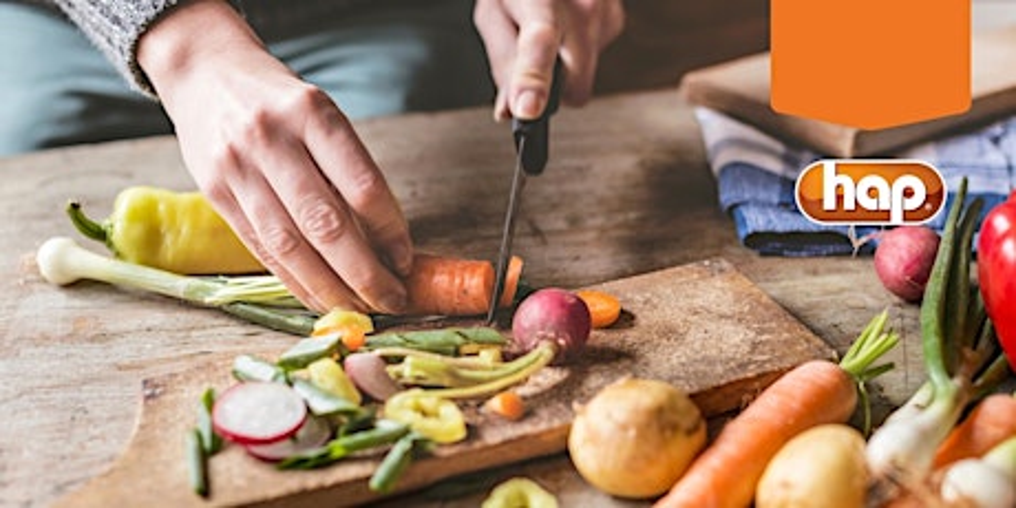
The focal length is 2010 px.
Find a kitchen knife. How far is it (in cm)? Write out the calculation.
Pixel: (524, 168)
Endpoints: (487, 321), (559, 60)
Apparent span = sqrt((559 - 487)**2 + (321 - 60)**2) = 271 px
True span ~ 16.2 cm
Depth = focal length * true span / apparent span = 2010 * 16.2 / 271 = 120.2 cm
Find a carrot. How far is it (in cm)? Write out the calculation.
Pixel: (456, 286)
Endpoints: (407, 288), (517, 281)
Apparent span = sqrt((517 - 407)**2 + (288 - 281)**2) = 110 px
True span ~ 6.5 cm
Depth = focal length * true span / apparent span = 2010 * 6.5 / 110 = 118.8 cm
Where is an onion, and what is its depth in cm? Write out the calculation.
Pixel: (637, 438)
Endpoints: (573, 458), (701, 416)
Apparent span = sqrt((701 - 573)**2 + (458 - 416)**2) = 135 px
True span ~ 6.7 cm
Depth = focal length * true span / apparent span = 2010 * 6.7 / 135 = 99.8 cm
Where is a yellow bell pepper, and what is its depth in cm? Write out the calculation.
Pixel: (168, 233)
Endpoints: (67, 208), (263, 268)
Apparent span = sqrt((263 - 67)**2 + (268 - 208)**2) = 205 px
True span ~ 12.6 cm
Depth = focal length * true span / apparent span = 2010 * 12.6 / 205 = 123.5 cm
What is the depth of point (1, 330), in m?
1.19
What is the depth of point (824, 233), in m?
1.28
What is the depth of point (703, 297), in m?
1.17
